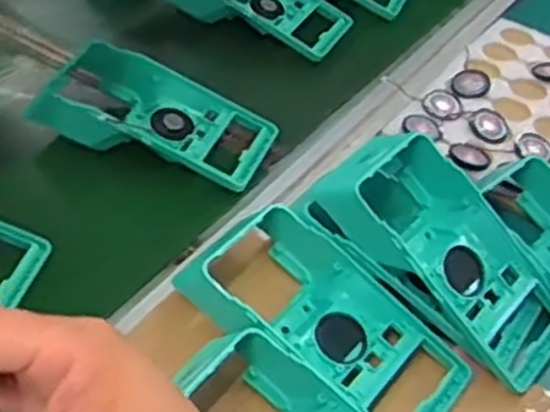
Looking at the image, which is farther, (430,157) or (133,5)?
(133,5)

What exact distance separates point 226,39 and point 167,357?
0.402 m

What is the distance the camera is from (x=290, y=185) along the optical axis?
0.662m

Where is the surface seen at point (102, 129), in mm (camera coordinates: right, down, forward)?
(-135, -61, 669)

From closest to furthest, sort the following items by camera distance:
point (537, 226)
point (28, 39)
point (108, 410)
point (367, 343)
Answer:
point (108, 410), point (367, 343), point (537, 226), point (28, 39)

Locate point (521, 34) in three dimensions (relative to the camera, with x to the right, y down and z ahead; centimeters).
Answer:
(25.6, -17.9, 83.8)

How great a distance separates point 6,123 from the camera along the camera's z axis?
32.36 inches

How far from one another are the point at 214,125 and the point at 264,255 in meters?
0.149

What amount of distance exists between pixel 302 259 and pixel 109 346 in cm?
29.7

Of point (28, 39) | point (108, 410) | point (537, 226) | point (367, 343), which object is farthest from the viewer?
point (28, 39)

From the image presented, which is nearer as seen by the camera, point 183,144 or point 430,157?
point 430,157

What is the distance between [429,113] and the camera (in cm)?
72.0

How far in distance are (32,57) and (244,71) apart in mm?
198

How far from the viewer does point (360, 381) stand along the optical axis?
0.504 metres

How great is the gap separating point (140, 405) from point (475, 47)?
640 mm

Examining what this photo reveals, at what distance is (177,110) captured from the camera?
2.284 ft

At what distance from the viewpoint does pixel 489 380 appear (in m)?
0.525

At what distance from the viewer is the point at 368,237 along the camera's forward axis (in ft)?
1.767

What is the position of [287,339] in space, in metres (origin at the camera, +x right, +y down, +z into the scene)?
(0.008, 0.084, 0.522)

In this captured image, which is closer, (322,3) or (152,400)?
(152,400)

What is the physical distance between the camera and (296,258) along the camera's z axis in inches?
22.55

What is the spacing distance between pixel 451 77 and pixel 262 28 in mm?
192

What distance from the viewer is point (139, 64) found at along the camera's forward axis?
2.342 ft
